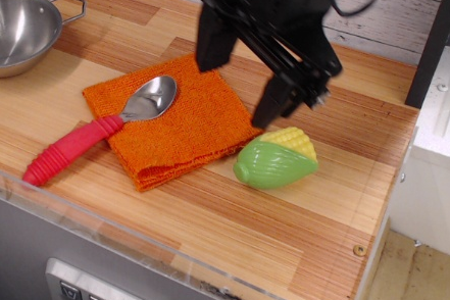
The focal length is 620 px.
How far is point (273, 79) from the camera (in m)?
0.342
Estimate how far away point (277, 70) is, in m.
0.339
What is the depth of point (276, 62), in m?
0.350
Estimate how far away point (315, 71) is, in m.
0.337
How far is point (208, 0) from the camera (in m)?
0.366
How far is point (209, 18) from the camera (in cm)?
36.9
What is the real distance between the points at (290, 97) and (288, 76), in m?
0.013
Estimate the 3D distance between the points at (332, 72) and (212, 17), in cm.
8.1
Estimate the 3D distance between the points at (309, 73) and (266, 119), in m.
0.041
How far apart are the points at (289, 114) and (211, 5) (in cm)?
8.1
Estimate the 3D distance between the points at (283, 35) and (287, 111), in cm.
6.2
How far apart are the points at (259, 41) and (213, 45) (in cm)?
3.9
